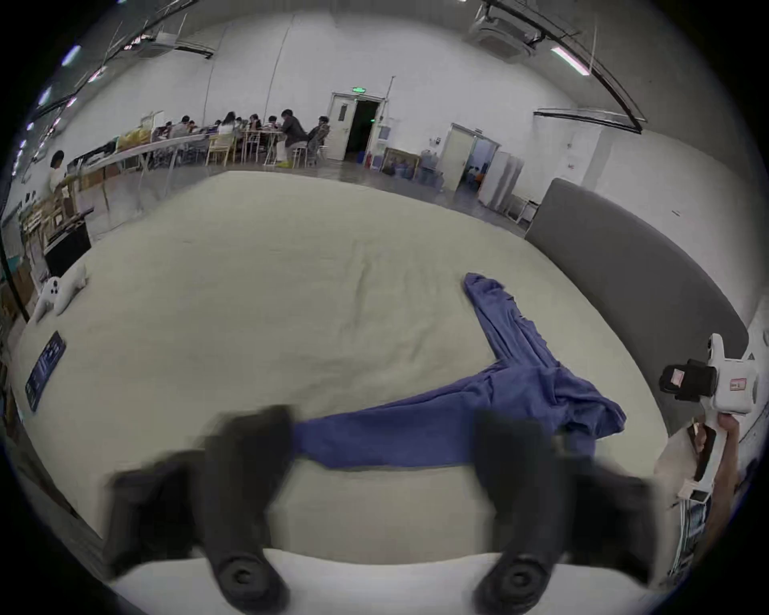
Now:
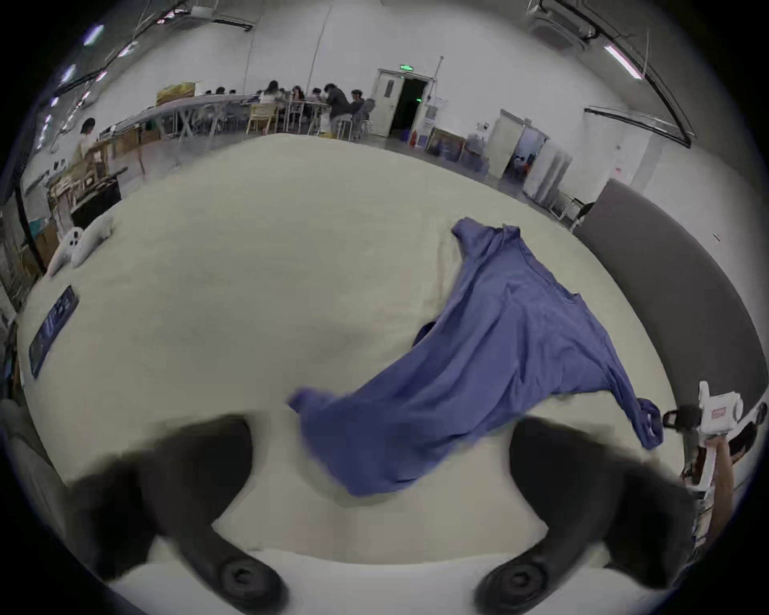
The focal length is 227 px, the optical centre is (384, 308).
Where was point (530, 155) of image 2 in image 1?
[483, 165]
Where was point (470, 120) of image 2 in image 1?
[422, 137]
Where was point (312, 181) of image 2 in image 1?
[255, 224]
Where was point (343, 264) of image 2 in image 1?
[272, 303]
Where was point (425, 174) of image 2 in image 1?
[365, 202]
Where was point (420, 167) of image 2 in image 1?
[362, 195]
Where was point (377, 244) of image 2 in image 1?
[303, 281]
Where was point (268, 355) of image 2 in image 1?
[215, 380]
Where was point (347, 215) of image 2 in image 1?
[281, 256]
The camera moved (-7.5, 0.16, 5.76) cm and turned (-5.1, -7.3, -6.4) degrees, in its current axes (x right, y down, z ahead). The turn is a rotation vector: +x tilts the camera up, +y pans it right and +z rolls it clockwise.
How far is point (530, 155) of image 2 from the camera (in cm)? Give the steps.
Same point in image 1: (483, 165)
Lens distortion: too large to triangulate
Depth by eye ≈ 527.9 cm
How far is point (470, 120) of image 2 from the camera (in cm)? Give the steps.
Same point in image 1: (422, 137)
Lens distortion: too large to triangulate
Depth by eye ≈ 467.5 cm
